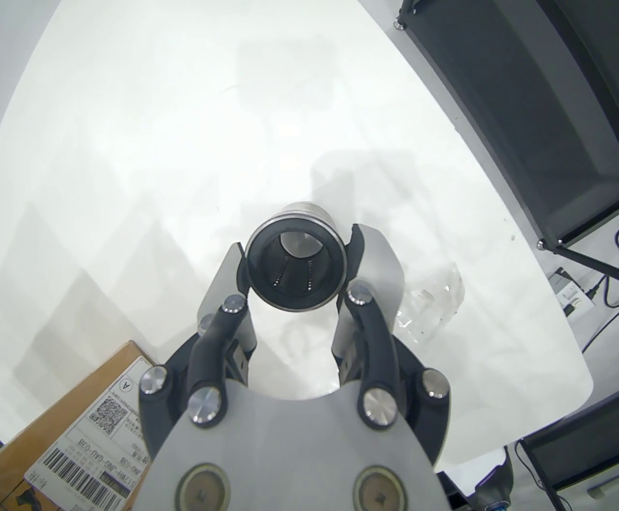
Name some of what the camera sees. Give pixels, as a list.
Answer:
- black-bored steel cylinder [296,263]

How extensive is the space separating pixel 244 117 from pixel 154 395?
0.565 feet

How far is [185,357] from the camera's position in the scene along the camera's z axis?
0.252 ft

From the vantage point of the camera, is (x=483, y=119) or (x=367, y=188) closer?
(x=367, y=188)

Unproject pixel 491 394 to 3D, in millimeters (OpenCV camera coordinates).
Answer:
(181, 137, 200)

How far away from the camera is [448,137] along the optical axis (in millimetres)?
148

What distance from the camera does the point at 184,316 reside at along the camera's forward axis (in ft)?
0.755

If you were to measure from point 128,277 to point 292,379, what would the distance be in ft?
0.637

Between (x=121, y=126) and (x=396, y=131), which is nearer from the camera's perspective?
(x=396, y=131)

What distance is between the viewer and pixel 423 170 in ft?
0.516

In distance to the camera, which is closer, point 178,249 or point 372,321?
point 372,321

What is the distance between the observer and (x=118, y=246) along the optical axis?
0.218 meters

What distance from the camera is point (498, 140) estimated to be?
0.592m

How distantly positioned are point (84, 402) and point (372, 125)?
0.324 m

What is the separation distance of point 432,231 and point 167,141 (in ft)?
0.719

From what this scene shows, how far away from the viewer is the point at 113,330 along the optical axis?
25.1cm

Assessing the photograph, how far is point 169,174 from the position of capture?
0.618ft

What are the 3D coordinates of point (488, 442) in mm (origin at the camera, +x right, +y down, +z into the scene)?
(199, 202, 216)
